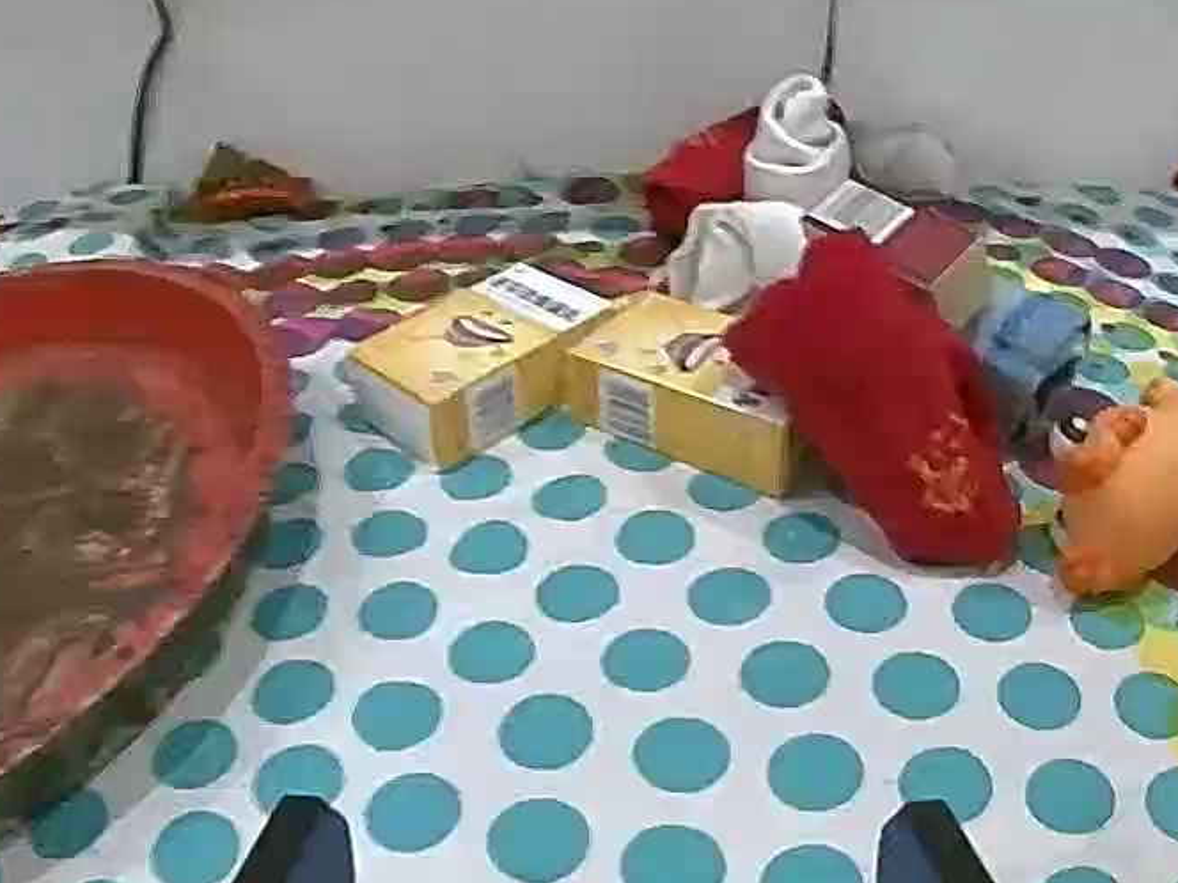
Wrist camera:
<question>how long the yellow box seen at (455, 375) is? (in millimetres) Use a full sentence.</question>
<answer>Measured along its longest side, the yellow box seen at (455, 375) is about 95 mm.</answer>
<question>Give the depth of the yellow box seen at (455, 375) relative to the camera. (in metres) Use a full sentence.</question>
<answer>Relative to the camera, the yellow box seen at (455, 375) sits at a depth of 0.368 m.</answer>
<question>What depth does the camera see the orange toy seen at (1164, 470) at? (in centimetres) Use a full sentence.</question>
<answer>The distance between the lens and the orange toy seen at (1164, 470) is 29.2 cm.</answer>
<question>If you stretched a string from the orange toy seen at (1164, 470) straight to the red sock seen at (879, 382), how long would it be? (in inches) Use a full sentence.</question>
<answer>Between the orange toy seen at (1164, 470) and the red sock seen at (879, 382), the distance is 3.6 in.</answer>
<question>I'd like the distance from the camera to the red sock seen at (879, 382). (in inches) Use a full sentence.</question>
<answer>The camera is separated from the red sock seen at (879, 382) by 12.2 in.</answer>
